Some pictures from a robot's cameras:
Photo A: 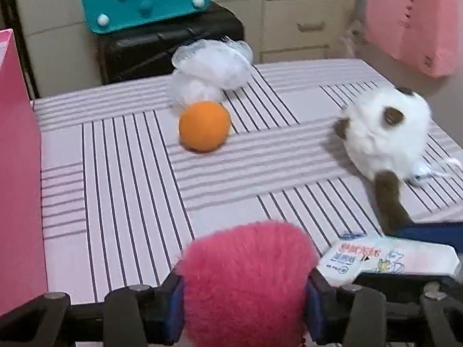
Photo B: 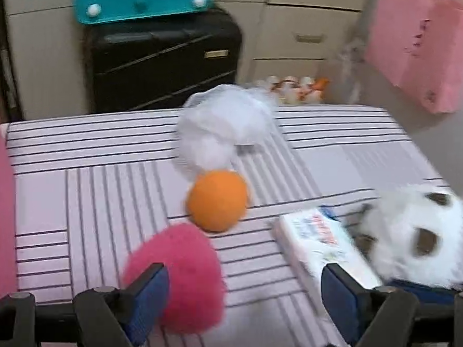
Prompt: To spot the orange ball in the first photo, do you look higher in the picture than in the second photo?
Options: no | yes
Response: yes

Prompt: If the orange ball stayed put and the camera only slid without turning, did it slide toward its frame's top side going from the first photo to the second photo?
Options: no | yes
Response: yes

